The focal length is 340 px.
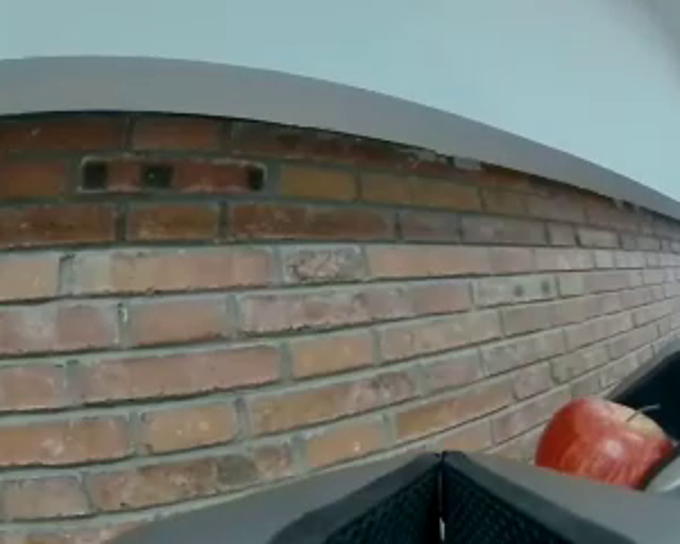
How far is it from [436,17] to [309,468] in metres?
0.656

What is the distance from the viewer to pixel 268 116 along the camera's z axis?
0.418 metres

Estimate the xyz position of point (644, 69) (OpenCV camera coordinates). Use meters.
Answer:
(1.088, -0.826, 0.868)

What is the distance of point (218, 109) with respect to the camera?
39.8cm

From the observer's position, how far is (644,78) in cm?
83.7

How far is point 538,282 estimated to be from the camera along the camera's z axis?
1.969 ft

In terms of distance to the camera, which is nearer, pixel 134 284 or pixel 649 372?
pixel 649 372

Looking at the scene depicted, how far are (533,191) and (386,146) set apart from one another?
357mm

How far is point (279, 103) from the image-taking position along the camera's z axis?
392 millimetres

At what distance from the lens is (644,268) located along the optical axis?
0.805 m

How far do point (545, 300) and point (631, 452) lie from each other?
56.5 centimetres

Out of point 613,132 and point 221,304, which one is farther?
point 613,132

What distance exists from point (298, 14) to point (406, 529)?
0.466 metres

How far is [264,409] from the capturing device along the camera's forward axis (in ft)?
1.322

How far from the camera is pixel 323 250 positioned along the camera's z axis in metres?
0.470

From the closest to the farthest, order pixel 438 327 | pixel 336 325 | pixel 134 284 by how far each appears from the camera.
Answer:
pixel 134 284, pixel 336 325, pixel 438 327

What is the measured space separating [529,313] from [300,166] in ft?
1.568

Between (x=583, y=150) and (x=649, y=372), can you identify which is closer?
(x=649, y=372)

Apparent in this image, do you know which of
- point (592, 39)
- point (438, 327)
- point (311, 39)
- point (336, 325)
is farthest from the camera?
point (592, 39)

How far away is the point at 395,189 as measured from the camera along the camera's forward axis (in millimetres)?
528

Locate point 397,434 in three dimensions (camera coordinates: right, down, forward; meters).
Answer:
(0.072, 0.227, 0.444)

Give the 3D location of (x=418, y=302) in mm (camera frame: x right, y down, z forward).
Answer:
(115, 45, 501)

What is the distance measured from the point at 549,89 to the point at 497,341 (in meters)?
0.490
